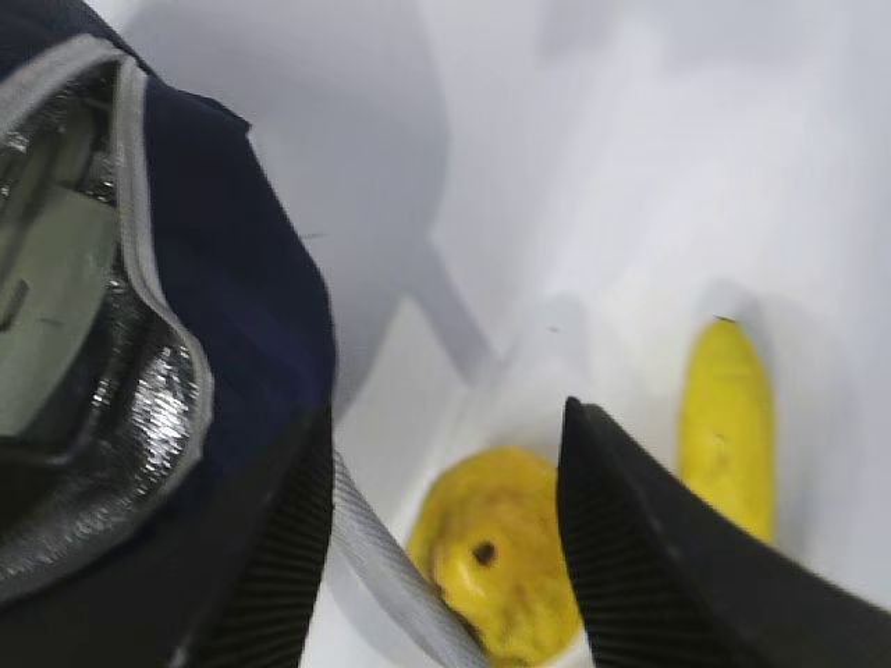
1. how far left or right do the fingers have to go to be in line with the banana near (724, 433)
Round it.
Just about 9 cm right.
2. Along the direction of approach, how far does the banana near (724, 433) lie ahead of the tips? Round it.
Still 8 cm.
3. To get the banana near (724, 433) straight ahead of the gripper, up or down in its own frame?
It's down in the gripper's frame.
